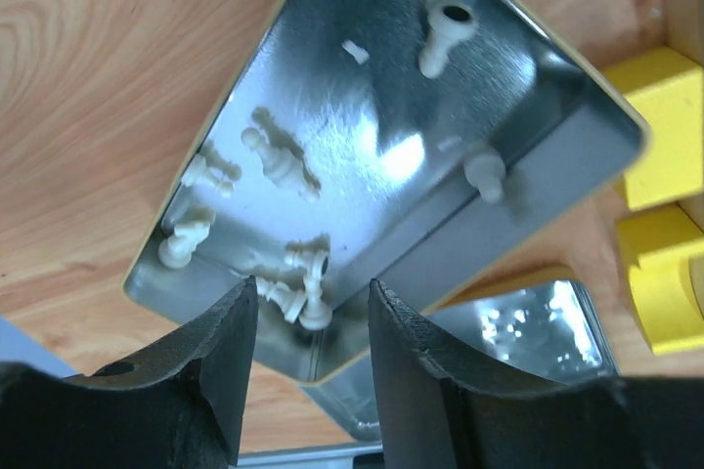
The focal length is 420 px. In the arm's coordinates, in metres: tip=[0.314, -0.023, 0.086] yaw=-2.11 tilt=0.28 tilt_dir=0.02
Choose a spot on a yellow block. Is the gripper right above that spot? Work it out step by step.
Yellow block: pixel (658, 78)
Where the gripper would land: (335, 186)
Offset right in the picture ≈ 0.106 m
Offset up in the picture ≈ 0.065 m
Picture right, in the arm's axes = (cos(yaw), sin(yaw)) = (cos(-2.11), sin(-2.11)) = (-0.513, -0.858)
Picture up, in the arm's axes = (-sin(yaw), cos(yaw)) = (0.858, -0.513)
Move = offset right · picture right + offset up · picture up = 0.106 · (-0.513, -0.858) + 0.065 · (0.858, -0.513) = (0.001, -0.124) m
Target = tip + move = (0.314, -0.023) + (0.001, -0.124) = (0.315, -0.147) m
Length of the move = √(0.001² + (-0.124)²) = 0.124 m
Lined up (within 0.02 m)? 0.124 ≥ 0.02, so no
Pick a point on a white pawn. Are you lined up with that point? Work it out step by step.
White pawn: pixel (282, 163)
Where the gripper would land: (335, 186)
Offset right in the picture ≈ -0.024 m
Offset up in the picture ≈ 0.013 m
Picture right, in the arm's axes = (cos(yaw), sin(yaw)) = (cos(-2.11), sin(-2.11)) = (-0.513, -0.858)
Picture up, in the arm's axes = (-sin(yaw), cos(yaw)) = (0.858, -0.513)
Move = offset right · picture right + offset up · picture up = -0.024 · (-0.513, -0.858) + 0.013 · (0.858, -0.513) = (0.023, 0.014) m
Target = tip + move = (0.314, -0.023) + (0.023, 0.014) = (0.337, -0.009) m
Length of the move = √(0.023² + 0.014²) = 0.027 m
Lined up (within 0.02 m)? 0.027 ≥ 0.02, so no
